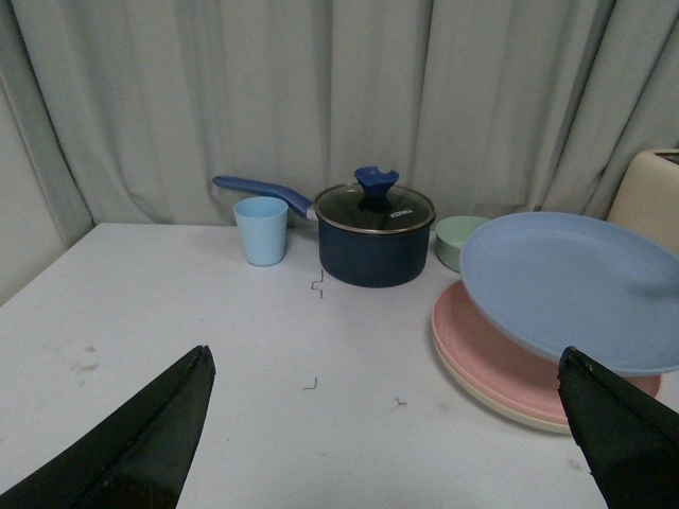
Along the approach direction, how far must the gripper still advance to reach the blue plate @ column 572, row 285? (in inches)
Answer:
11.4
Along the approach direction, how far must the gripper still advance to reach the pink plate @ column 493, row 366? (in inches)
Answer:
9.4
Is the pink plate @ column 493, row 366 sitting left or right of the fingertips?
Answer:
right
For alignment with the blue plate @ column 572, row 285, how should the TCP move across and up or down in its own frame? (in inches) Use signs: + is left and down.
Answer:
[-9.2, 6.8]
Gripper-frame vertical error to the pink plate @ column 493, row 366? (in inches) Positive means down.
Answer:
9.3
